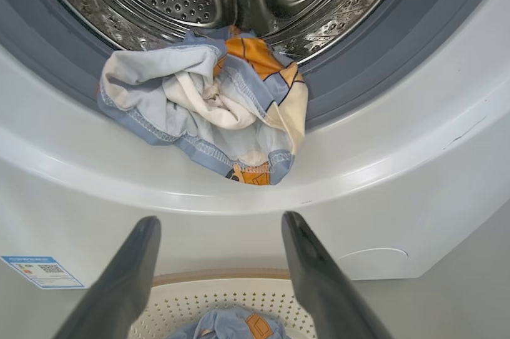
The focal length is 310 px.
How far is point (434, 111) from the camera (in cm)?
23.4
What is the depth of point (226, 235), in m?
0.339
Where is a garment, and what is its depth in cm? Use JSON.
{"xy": [204, 95], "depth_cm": 21.3}
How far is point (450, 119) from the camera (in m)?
0.234
